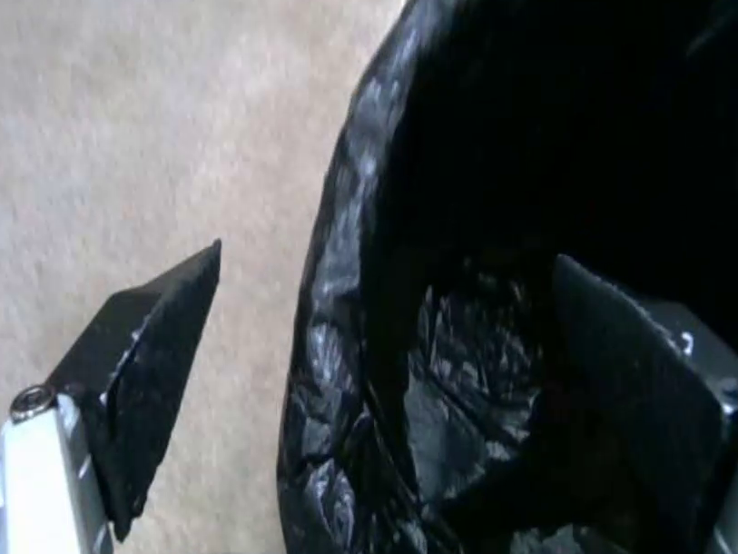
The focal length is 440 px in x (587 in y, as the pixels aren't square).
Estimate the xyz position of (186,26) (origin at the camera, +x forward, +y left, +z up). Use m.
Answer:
(0.403, 0.171, 0.176)

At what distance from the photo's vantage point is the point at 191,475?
32.0 centimetres

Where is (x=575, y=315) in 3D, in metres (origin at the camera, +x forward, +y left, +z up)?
(0.112, -0.051, -0.007)

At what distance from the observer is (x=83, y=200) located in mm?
339

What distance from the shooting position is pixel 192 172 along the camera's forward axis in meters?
0.367

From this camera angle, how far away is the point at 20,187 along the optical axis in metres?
0.331

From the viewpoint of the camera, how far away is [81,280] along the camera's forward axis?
0.324 meters

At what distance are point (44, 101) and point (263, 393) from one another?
0.853 ft

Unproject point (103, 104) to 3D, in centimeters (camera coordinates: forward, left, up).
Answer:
(36.4, 22.7, 11.0)

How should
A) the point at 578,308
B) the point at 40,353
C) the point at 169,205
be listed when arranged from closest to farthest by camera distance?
the point at 578,308 < the point at 40,353 < the point at 169,205

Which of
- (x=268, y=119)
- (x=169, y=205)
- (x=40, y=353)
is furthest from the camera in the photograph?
(x=268, y=119)

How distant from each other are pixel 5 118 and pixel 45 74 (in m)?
0.042

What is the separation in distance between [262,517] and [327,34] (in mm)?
337

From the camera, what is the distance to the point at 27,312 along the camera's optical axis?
30.9 cm

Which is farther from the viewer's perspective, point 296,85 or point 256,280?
point 296,85

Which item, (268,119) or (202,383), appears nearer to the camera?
(202,383)

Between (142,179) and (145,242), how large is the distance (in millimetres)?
42

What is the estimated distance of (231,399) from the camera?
13.37 inches

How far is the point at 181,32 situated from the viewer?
0.400 meters

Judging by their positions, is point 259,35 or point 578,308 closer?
point 578,308

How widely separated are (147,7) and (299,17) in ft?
0.465

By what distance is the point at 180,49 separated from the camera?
0.395 meters

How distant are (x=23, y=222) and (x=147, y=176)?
0.093 m
